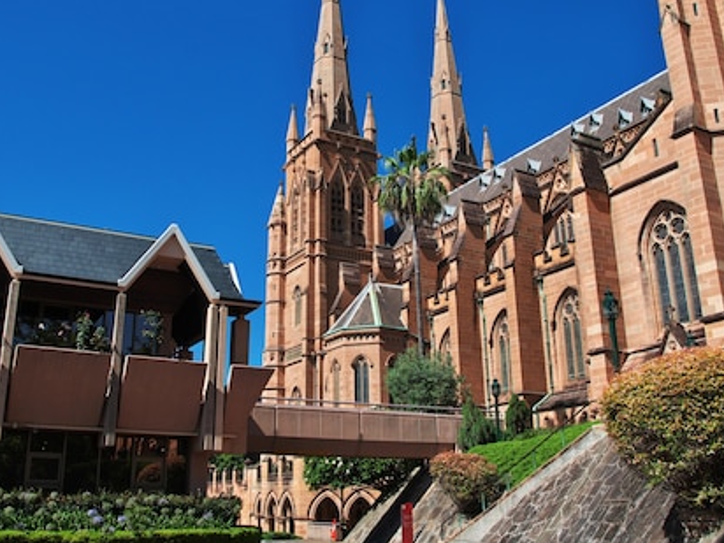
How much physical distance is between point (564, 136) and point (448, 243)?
10.9m

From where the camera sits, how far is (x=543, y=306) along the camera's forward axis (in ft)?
124

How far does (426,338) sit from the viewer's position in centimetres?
4675

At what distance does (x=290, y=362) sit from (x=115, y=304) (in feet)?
122

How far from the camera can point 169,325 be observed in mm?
24256

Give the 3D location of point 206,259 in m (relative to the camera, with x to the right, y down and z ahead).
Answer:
(-4.91, -0.40, 24.16)

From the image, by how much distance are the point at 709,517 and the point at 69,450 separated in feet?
52.3

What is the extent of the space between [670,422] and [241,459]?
51.3m

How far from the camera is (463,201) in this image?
47078mm

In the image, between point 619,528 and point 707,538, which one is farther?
point 619,528

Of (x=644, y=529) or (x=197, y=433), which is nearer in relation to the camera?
(x=644, y=529)

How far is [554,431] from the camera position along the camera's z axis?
89.4 ft

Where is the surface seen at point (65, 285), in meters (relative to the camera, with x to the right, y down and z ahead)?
(-8.33, 0.39, 21.47)

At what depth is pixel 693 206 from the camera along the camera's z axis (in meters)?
24.2

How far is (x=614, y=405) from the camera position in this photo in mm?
12889

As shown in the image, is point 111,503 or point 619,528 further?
point 111,503

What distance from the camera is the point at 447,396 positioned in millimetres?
37984

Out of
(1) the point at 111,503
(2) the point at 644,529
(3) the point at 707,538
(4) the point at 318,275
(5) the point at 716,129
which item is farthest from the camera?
(4) the point at 318,275

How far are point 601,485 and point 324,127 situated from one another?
5094 centimetres

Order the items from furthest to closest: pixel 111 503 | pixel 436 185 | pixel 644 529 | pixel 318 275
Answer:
pixel 318 275
pixel 436 185
pixel 111 503
pixel 644 529

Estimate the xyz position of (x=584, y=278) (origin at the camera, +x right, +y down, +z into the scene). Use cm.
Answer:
(844, 25, 2944)

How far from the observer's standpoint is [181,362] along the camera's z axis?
21217 mm

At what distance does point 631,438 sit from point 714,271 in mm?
12742
